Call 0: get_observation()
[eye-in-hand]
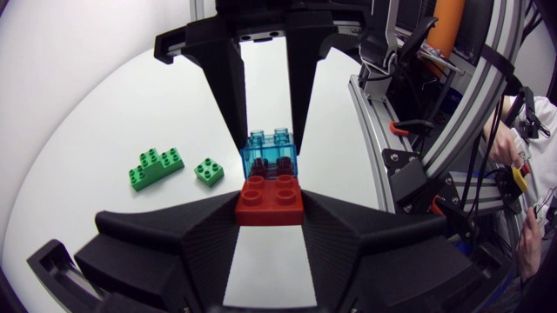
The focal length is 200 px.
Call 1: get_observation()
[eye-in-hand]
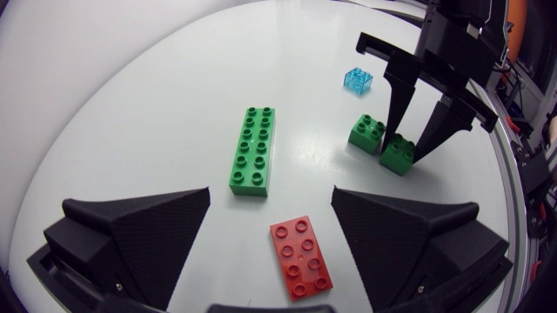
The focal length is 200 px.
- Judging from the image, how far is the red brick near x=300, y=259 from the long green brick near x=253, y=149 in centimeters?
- 10.3 cm
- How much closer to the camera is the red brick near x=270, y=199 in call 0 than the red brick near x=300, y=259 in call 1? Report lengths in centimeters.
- 3.2 cm
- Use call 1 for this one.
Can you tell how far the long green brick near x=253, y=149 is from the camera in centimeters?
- 18.1 cm
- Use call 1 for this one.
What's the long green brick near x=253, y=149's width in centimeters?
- 3.1 cm
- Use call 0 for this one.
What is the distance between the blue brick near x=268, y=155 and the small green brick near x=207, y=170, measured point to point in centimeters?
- 17.8 cm
